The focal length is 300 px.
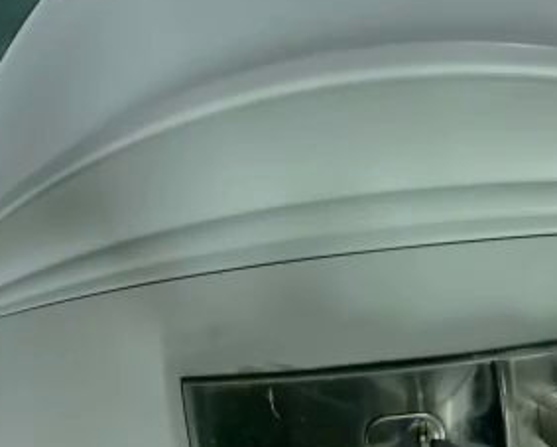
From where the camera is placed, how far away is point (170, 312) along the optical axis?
186 millimetres

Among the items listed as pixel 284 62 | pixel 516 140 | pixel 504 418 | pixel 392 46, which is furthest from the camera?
pixel 284 62

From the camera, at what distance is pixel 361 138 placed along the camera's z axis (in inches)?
6.07

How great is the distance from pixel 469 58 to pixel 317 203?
4.54 inches

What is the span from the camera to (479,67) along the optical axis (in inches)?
5.23

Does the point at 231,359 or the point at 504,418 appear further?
the point at 231,359

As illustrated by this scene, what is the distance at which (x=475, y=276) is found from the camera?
0.120 meters

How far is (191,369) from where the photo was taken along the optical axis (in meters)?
0.168

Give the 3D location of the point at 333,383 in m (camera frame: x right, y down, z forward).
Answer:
(0.021, 0.073, 0.126)

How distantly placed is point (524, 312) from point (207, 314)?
0.172 m

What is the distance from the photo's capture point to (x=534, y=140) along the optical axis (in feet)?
0.389

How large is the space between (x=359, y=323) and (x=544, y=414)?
0.326 ft

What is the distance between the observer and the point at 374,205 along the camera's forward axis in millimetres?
148

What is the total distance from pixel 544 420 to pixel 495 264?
0.265 ft

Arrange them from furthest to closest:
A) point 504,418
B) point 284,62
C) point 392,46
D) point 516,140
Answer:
point 284,62 → point 392,46 → point 516,140 → point 504,418

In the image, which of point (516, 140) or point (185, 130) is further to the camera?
point (185, 130)

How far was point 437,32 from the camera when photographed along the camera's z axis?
0.533 ft

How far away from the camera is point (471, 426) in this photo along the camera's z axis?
91mm

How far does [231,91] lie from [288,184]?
0.236 feet

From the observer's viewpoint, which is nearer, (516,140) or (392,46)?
(516,140)

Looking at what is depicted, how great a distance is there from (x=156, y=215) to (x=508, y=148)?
0.204 m

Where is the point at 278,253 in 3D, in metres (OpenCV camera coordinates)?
(0.000, 0.015, 0.165)

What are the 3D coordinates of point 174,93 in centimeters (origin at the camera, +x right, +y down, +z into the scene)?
(-8.4, -9.9, 24.6)
